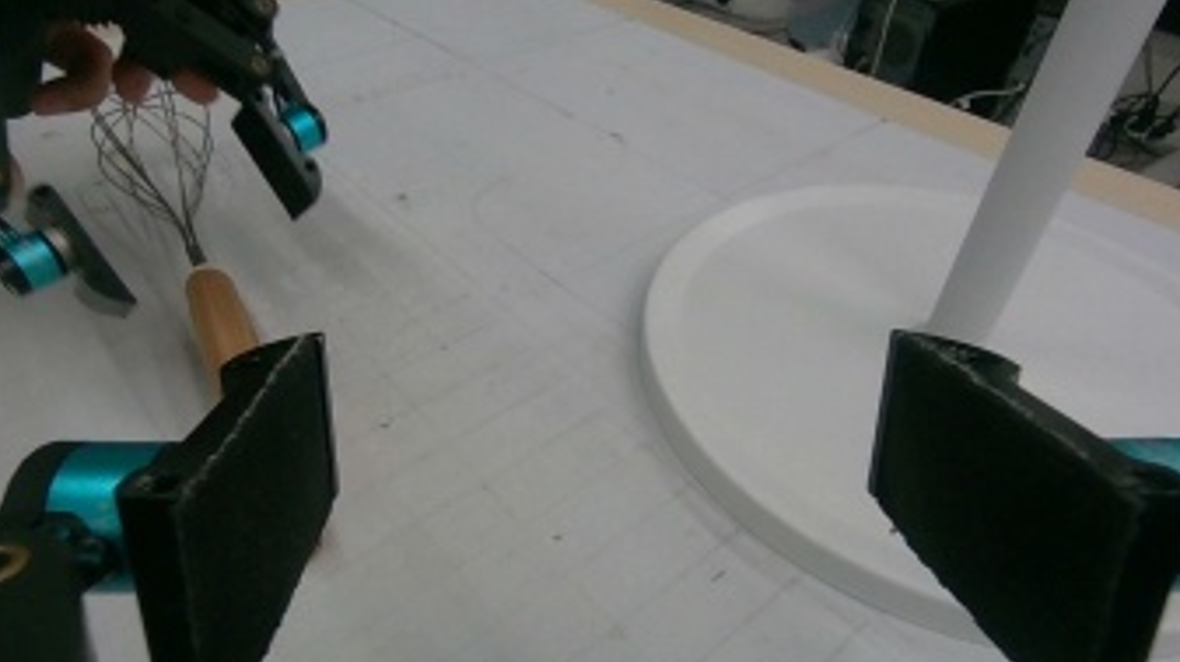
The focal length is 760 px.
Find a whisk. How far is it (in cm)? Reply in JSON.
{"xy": [152, 134], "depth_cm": 40.5}
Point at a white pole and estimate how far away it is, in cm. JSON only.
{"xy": [1115, 22], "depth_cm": 17.8}
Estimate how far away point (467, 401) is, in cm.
25.1
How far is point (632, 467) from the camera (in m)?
0.23
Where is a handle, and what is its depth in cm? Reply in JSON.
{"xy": [218, 309], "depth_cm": 25.4}
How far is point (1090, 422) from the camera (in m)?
0.22
